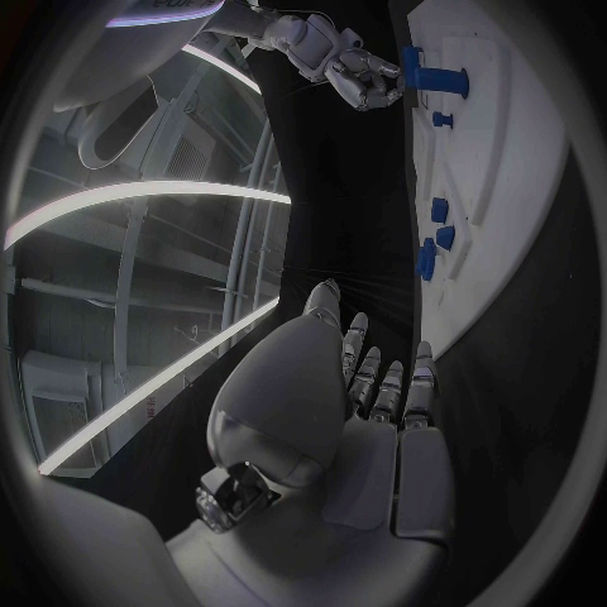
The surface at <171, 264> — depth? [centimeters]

157.2cm.

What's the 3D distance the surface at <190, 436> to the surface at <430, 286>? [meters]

0.962m.

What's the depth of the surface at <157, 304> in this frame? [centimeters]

156.8cm.

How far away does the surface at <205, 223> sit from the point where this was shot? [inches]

77.2in.

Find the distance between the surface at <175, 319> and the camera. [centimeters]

184.2cm.

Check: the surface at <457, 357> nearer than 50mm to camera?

No.

